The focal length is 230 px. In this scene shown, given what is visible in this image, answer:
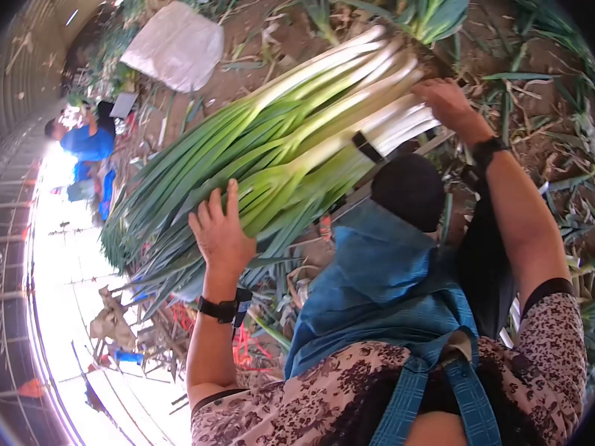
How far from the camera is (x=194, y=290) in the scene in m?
0.444

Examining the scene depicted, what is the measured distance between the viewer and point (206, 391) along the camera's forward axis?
24.1 cm

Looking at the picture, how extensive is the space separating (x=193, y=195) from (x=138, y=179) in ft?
0.826

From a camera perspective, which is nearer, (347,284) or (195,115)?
(347,284)

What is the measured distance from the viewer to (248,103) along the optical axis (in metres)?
0.412

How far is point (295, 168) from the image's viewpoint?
38.1 centimetres

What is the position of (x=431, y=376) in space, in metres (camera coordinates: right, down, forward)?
(0.151, 0.169, 0.179)

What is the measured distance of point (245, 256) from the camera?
370 millimetres

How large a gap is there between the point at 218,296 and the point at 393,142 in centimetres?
48.2

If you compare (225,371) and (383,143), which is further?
(383,143)

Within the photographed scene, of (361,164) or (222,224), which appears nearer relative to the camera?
(222,224)

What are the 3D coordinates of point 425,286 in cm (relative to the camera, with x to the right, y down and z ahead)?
(20.6, 10.0, 31.4)

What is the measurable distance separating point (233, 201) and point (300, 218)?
0.189 metres

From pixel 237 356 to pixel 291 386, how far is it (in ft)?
3.751

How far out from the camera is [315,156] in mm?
376

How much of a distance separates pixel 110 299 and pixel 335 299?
1.643 metres

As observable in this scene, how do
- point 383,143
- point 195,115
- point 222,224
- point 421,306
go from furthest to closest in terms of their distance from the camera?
point 195,115 → point 383,143 → point 222,224 → point 421,306

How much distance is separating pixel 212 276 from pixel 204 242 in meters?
0.060

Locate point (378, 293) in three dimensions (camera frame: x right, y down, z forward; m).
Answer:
(0.119, 0.102, 0.308)

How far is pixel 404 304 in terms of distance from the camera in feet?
0.970

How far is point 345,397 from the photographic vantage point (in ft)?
0.559

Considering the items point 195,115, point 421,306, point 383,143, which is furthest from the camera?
point 195,115

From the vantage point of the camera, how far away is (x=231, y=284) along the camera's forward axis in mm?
341
